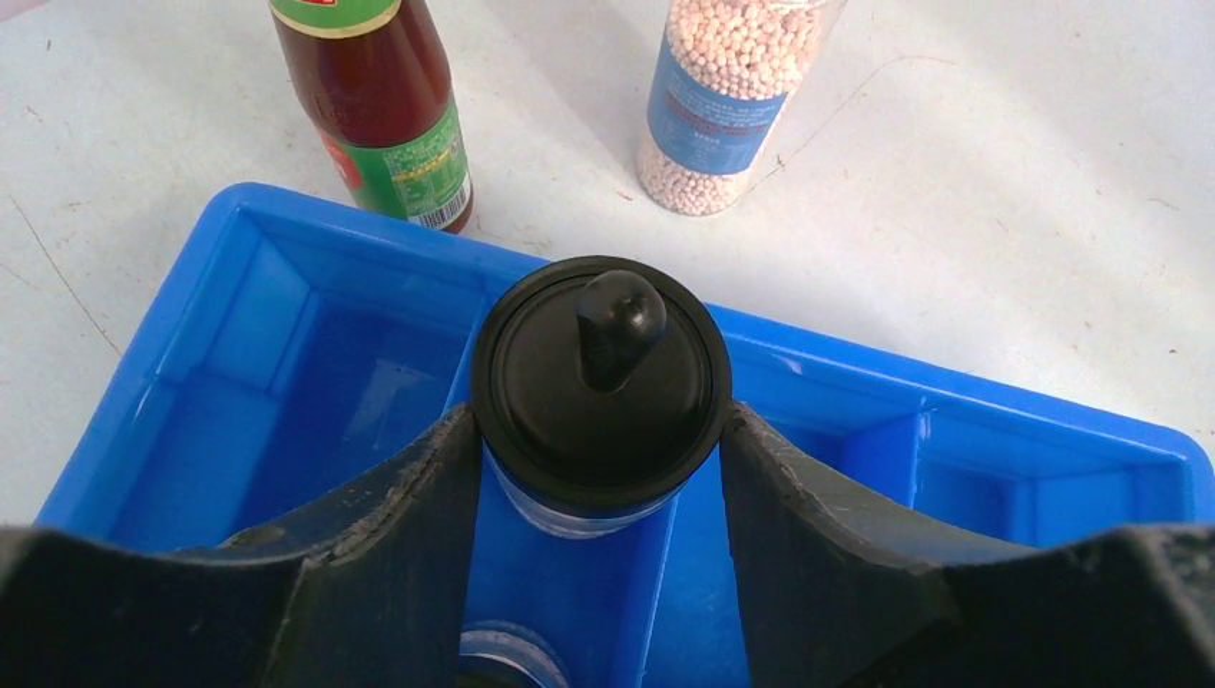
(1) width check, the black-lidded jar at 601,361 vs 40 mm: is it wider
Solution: Yes
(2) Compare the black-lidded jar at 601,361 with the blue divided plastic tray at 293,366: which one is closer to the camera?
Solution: The black-lidded jar
